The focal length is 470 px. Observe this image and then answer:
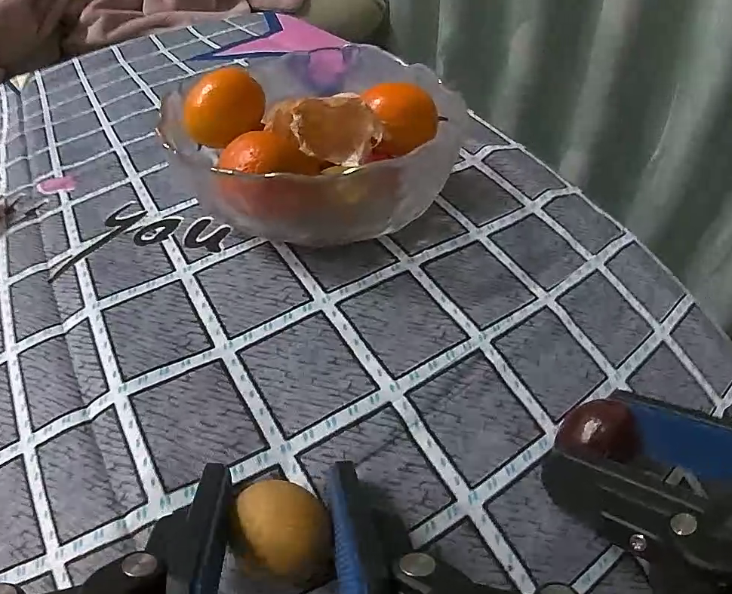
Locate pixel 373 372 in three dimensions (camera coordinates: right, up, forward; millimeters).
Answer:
(2, -24, 149)

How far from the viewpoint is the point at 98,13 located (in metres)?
0.566

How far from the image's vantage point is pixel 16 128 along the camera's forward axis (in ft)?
0.880

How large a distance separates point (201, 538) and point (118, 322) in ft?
0.338

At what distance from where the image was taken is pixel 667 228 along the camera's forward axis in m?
0.524

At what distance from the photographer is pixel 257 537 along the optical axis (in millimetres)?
91

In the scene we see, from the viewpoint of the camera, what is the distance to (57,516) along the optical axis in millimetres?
104

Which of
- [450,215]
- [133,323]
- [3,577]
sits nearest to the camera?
[3,577]

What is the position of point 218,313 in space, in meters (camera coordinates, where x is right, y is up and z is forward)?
(-0.052, -0.005, 0.160)

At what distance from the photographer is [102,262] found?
17.3cm

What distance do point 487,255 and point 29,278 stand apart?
0.649 feet

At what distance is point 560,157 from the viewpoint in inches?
24.46

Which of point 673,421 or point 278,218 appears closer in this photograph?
point 673,421

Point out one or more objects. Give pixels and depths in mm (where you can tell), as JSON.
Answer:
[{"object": "glass bowl", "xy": [313, 212]}, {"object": "small yellow fruit", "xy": [284, 537], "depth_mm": 92}]

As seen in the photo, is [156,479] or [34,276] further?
[34,276]

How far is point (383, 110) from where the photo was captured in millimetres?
172

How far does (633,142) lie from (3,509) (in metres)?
0.680

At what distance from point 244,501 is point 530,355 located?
10.9 cm
